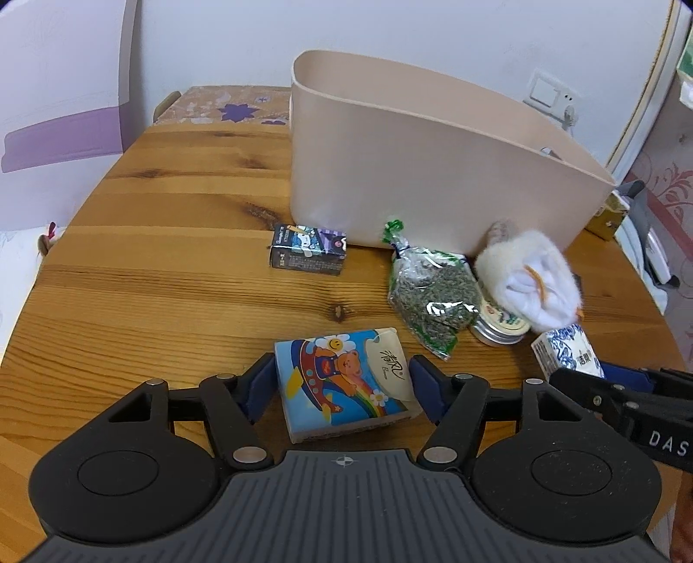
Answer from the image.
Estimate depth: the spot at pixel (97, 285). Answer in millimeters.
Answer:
Roughly 186 mm.
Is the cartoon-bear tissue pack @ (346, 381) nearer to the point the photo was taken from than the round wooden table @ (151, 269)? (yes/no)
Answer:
Yes.
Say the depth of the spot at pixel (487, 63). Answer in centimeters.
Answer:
Roughly 49.3 cm.
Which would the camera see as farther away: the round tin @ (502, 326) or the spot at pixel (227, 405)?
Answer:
The round tin @ (502, 326).
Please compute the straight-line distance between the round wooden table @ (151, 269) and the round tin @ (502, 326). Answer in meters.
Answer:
Roughly 0.253 m.
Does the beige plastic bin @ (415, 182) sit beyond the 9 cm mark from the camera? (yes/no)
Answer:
Yes.
